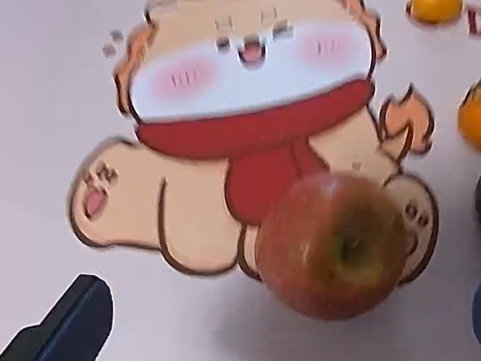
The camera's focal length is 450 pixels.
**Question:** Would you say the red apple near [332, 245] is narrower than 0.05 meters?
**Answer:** No.

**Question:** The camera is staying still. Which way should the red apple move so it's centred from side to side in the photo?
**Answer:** left

